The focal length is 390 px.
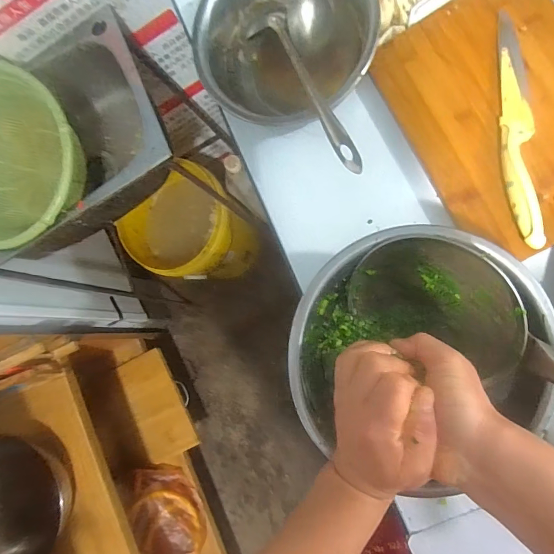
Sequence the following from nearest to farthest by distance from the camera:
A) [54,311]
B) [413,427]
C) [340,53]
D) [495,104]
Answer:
1. [413,427]
2. [495,104]
3. [340,53]
4. [54,311]

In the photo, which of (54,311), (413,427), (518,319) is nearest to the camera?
(413,427)

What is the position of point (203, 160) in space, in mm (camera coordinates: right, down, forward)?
(-219, -362, 1351)

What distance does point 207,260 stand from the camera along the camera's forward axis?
3.556 feet

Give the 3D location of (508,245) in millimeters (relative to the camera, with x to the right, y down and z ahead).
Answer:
(251, -33, 397)

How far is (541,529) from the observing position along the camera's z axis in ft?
0.71

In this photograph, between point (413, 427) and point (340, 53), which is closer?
point (413, 427)

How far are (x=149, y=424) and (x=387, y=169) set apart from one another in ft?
3.48

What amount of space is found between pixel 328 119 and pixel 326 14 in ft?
0.57

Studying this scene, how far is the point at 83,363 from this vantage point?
125.9 cm

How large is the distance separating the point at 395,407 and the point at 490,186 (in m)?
0.29

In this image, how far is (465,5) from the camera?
17.87 inches

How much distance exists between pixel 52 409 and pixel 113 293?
0.35 meters

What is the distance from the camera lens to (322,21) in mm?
502

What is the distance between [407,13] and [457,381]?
1.445 ft

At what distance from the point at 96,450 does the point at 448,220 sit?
88.3cm

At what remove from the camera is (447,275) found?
0.37 metres

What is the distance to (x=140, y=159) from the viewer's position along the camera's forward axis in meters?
0.72

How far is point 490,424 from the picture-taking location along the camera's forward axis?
24.0 centimetres

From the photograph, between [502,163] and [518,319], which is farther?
[502,163]

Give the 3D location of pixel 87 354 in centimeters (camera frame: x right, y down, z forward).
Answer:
(-55.4, 24.4, 124.7)

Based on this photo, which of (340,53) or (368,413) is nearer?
(368,413)

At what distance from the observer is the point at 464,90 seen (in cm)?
44.0
